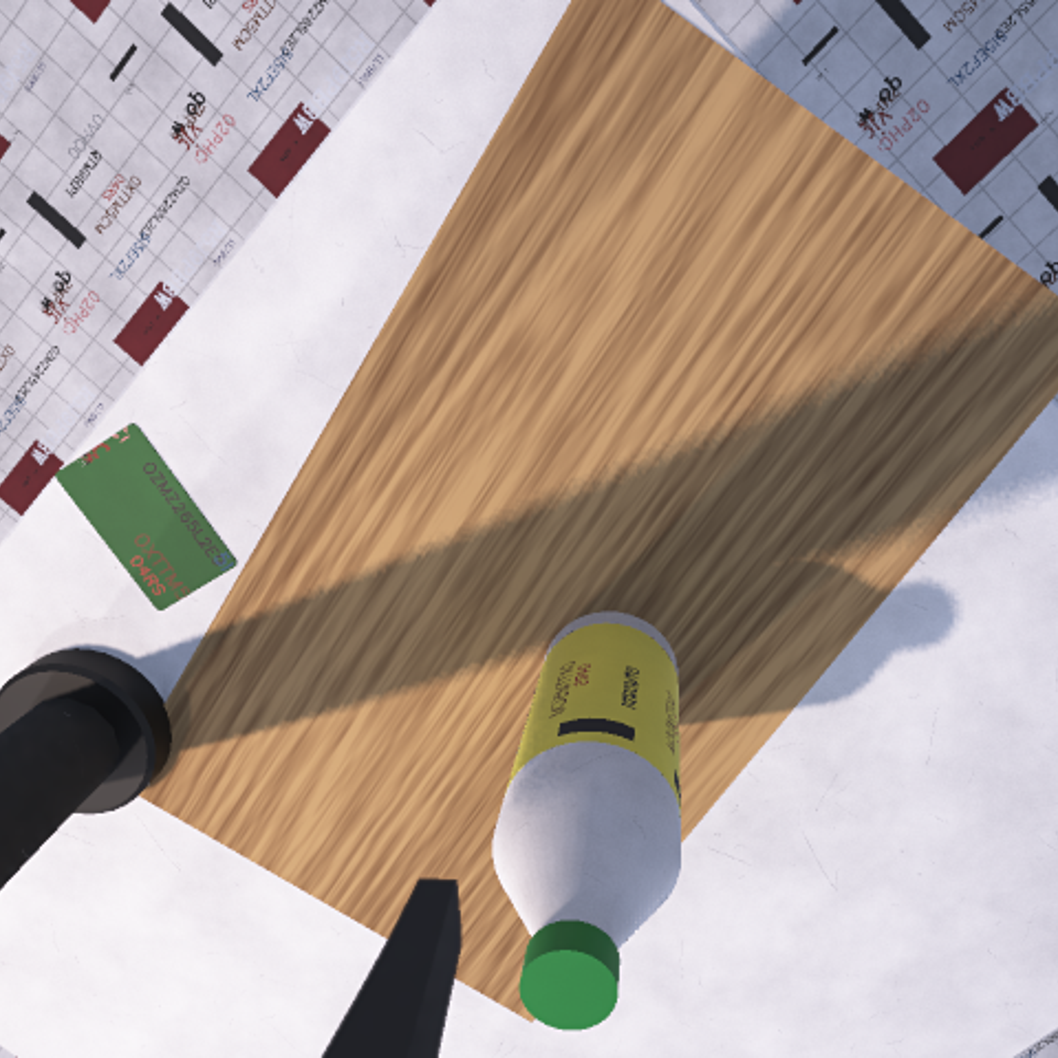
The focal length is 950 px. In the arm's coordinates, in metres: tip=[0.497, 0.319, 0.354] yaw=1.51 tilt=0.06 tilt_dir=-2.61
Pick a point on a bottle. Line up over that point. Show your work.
Bottle: at (591, 812)
Spot straight below the gripper: (696, 387)
Offset right in the picture ≈ -0.039 m
Offset up in the picture ≈ -0.121 m
Picture right, in the arm's axes = (cos(yaw), sin(yaw)) = (cos(1.51), sin(1.51)) = (0.061, 0.998)
Picture up, in the arm's axes = (-sin(yaw), cos(yaw)) = (-0.998, 0.061)
Move = offset right × picture right + offset up × picture up = -0.039 × (0.061, 0.998) + (-0.121) × (-0.998, 0.061) = (0.118, -0.046) m
Goal = tip + move = (0.497, 0.319) + (0.118, -0.046) = (0.615, 0.273) m
Distance to move = √(0.118² + (-0.046)²) = 0.127 m
Lined up before moving (within 0.02 m)? 0.127 ≥ 0.02, so no
